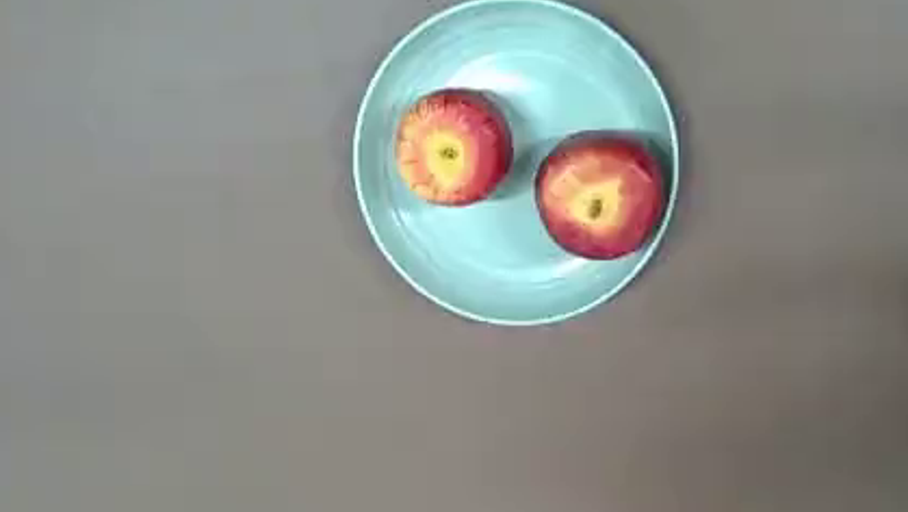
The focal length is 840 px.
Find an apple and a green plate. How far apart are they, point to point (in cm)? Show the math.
Apple: pixel (451, 133), depth ≈ 47.1 cm
Green plate: pixel (562, 74), depth ≈ 51.5 cm
Offset in the image plane ≈ 7.7 cm
Depth offset = 51.5 - 47.1 = 4.4 cm
Distance = √(offset in the image plane² + depth offset²) = √(7.7² + 4.4²) = 8.9 cm
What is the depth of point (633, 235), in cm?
48.2
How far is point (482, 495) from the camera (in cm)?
60.7
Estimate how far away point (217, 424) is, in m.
0.601
